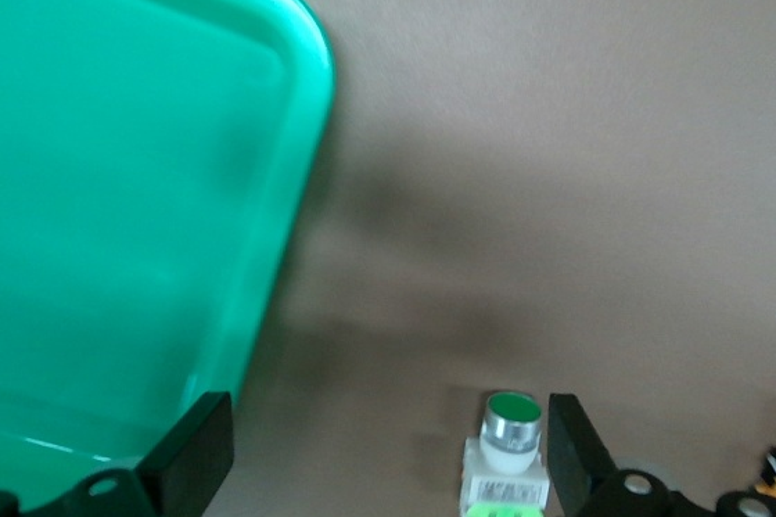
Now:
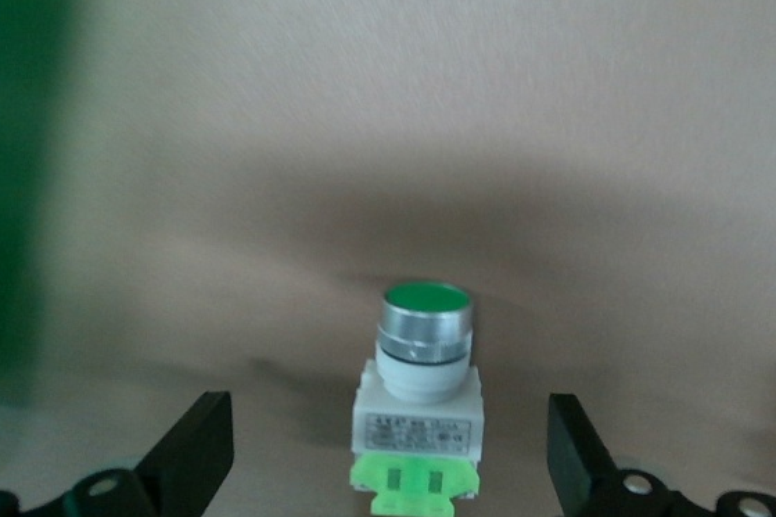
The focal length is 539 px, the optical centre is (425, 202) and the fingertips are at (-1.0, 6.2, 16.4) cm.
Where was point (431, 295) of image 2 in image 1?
[517, 405]
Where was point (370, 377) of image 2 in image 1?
[473, 452]
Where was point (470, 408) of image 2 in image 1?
[539, 477]
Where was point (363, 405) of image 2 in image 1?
[477, 475]
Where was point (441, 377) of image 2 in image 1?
[523, 460]
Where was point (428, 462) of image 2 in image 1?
[513, 508]
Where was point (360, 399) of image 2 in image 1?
[472, 468]
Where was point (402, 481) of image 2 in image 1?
out of view
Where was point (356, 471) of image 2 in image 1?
[469, 513]
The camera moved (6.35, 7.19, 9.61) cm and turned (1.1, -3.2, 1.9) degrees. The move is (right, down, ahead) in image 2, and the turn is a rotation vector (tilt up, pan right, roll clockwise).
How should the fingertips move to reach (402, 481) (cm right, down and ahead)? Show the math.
In image 1: out of view, so can't triangulate
Depth by eye ~ 14.8 cm
Right of the camera = (x - centre x) * depth / focal length = (402 - 425) * 14.8 / 539 = -0.6 cm
Down from the camera = (y - centre y) * depth / focal length = (481 - 202) * 14.8 / 539 = 7.7 cm
From the fingertips = (right, down, depth) - fingertips = (-0.6, 7.7, 14.8) - (-1.0, 6.2, 16.4) = (0.4, 1.5, -1.6) cm
Is that point where the fingertips would close? maybe
